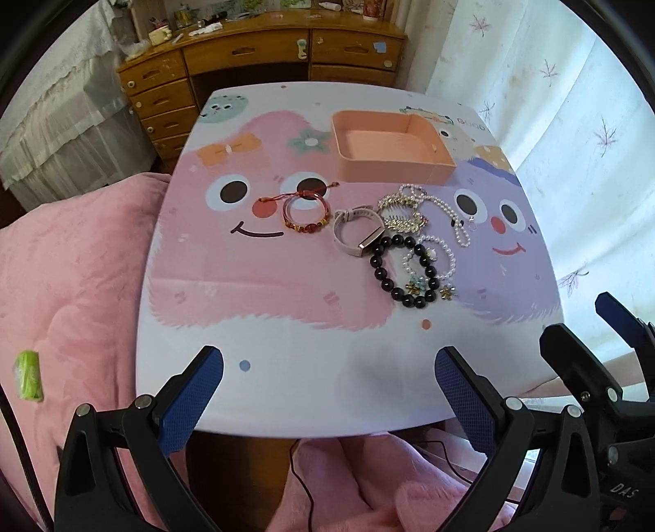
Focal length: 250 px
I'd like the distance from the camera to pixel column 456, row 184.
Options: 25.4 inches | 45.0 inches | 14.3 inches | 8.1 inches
14.3 inches
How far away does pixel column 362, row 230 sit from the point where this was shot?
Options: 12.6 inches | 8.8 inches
12.6 inches
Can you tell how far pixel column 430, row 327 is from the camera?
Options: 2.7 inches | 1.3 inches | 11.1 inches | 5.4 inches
11.1 inches
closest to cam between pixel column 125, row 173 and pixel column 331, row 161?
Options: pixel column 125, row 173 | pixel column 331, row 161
pixel column 331, row 161
